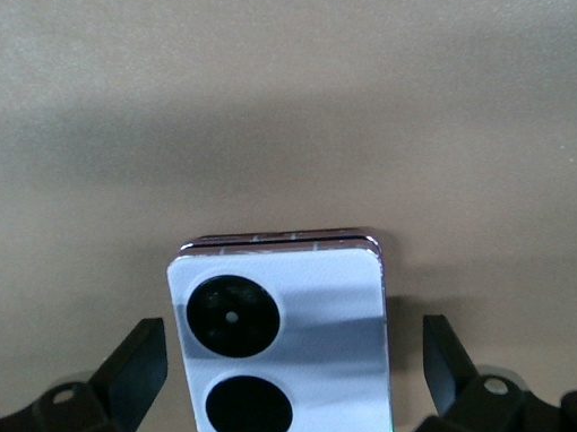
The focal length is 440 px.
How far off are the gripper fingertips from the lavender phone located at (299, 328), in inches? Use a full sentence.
The distance separating the lavender phone located at (299, 328) from the fingertips is 0.8 in.
